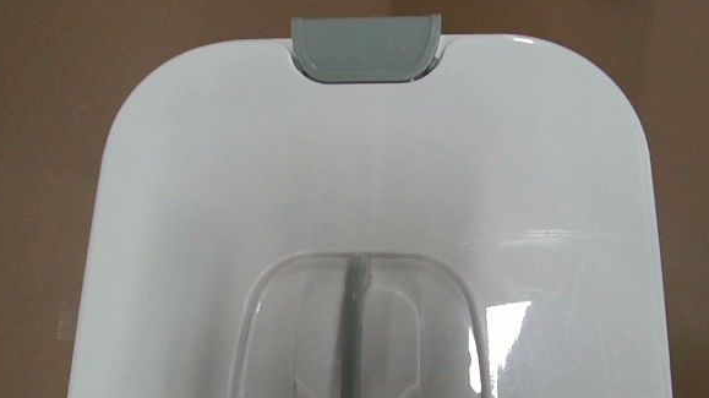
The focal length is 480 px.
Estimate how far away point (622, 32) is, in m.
0.419
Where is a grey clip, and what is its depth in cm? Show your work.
Location: (358, 48)
Edges: (294, 51), (436, 47)
Size in pixels = √((436 − 294)² + (51 − 47)²) = 142 px
Physical size ≈ 5.8 cm
Depth = focal length × physical size / size in pixels = 480 × 5.8 / 142 = 19.6 cm
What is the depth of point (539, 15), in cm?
39.4
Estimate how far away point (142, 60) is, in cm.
30.8
